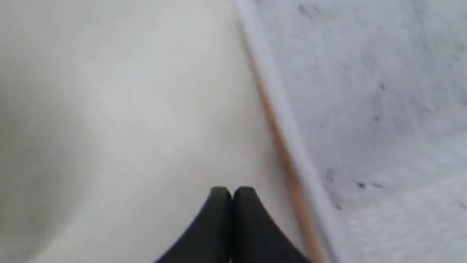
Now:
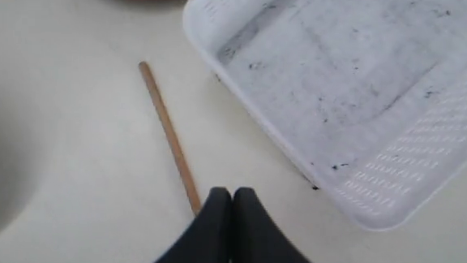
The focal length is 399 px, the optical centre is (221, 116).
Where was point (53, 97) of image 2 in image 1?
[100, 70]
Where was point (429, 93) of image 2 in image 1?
out of view
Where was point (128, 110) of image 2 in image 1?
[209, 91]
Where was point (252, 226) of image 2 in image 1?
on the gripper
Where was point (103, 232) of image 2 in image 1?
hidden
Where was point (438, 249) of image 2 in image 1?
out of view
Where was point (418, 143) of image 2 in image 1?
out of view
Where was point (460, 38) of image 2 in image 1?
out of view
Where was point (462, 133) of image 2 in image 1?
out of view
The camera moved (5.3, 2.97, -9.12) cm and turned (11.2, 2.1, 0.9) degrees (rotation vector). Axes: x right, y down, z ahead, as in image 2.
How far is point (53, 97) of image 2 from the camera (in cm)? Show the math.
In image 1: (100, 70)
Lens distortion: small
Without the rotation = (100, 70) rotated by (-11.2, -2.1, -0.9) degrees = (84, 150)
Shift in y = 150 - 97 = 53 px
Pixels from centre = 150 - 116 = 34 px
Depth = (focal length * move down - pixels from centre * move ahead) / shift = (399 * 2.97 - 34 * (-9.12)) / 53 = (1185.03 - (-310.08)) / 53 = 1495.11 / 53 = 28.2 cm
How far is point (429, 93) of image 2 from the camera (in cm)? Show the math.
In image 1: out of view, so can't triangulate
Estimated depth ~ 28.4 cm
